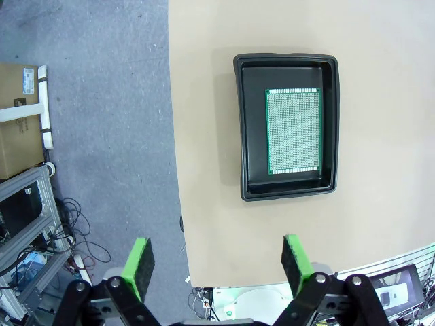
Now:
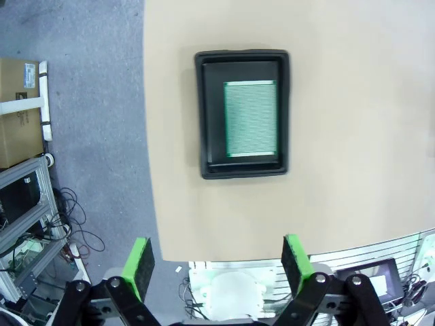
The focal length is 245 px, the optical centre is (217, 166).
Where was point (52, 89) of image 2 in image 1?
[52, 95]
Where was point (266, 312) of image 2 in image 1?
out of view
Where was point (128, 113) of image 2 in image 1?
[133, 119]
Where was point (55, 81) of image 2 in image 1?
[55, 87]
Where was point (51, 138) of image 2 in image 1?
[52, 146]
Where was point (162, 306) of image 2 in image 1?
[170, 316]
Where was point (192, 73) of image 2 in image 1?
[228, 78]
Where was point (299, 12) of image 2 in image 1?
[341, 14]
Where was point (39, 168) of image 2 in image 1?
[40, 178]
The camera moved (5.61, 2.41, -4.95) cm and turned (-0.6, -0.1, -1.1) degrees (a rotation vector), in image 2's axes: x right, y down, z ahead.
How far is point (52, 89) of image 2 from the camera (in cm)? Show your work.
Same point in image 1: (52, 95)
Lens distortion: too large to triangulate
Depth ≈ 118.7 cm
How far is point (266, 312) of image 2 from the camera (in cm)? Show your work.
Same point in image 1: out of view, so can't triangulate
Depth ≈ 62.1 cm
